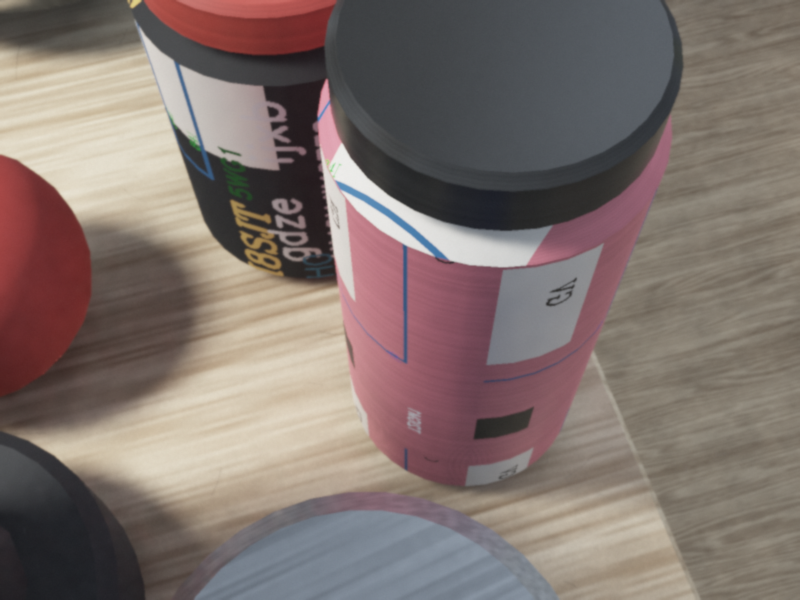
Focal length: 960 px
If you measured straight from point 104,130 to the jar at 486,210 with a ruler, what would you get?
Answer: Around 21.8 centimetres
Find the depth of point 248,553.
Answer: Around 13.9 centimetres
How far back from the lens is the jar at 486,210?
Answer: Around 14.8 centimetres
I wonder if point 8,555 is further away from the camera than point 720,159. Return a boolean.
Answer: False
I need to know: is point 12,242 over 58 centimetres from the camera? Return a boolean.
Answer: False
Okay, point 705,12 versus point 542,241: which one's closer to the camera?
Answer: Point 542,241
